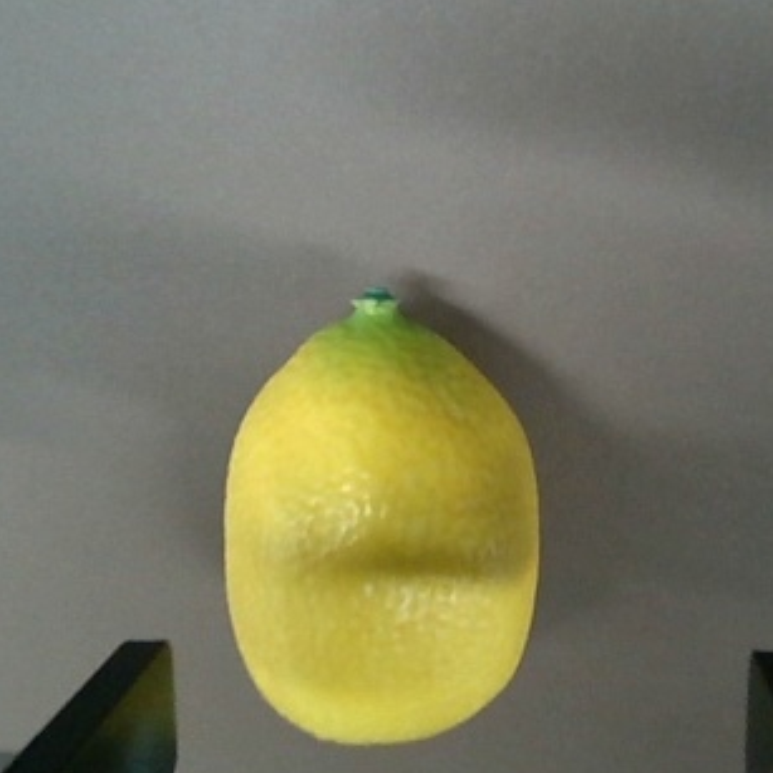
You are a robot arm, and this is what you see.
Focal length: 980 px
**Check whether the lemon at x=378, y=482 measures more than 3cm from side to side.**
yes

